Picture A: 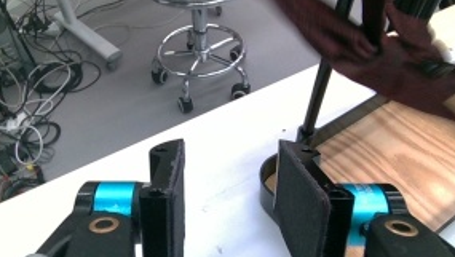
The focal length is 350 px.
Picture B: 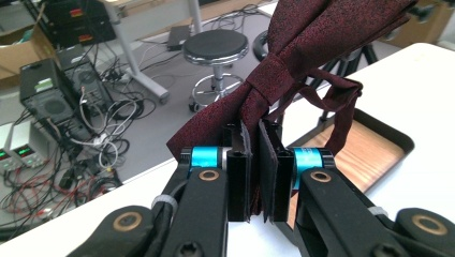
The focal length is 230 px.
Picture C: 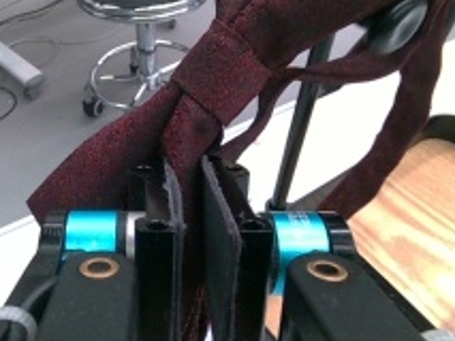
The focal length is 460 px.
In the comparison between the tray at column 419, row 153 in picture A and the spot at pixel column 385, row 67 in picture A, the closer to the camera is the spot at pixel column 385, row 67 in picture A.
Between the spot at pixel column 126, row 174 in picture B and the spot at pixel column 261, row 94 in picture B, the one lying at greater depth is the spot at pixel column 126, row 174 in picture B.
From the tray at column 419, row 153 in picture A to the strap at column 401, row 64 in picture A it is 112 mm.
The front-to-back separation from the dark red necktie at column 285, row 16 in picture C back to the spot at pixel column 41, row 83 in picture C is 1284 mm.
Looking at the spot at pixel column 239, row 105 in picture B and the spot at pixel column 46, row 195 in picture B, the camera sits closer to the spot at pixel column 239, row 105 in picture B.
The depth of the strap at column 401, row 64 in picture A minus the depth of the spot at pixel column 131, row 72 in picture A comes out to -1233 mm.
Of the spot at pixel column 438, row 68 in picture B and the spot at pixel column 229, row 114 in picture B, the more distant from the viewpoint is the spot at pixel column 438, row 68 in picture B.
